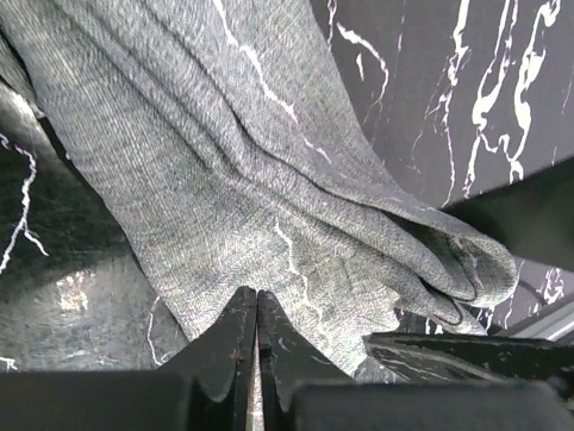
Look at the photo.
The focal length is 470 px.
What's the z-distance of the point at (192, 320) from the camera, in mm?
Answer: 173 millimetres
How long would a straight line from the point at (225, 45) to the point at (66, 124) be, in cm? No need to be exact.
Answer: 5 centimetres
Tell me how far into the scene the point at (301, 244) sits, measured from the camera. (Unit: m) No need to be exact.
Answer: 0.18 metres
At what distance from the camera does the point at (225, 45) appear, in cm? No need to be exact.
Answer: 14 centimetres
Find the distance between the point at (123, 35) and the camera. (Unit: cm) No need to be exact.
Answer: 12 centimetres
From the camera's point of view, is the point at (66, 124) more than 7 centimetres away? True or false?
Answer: true
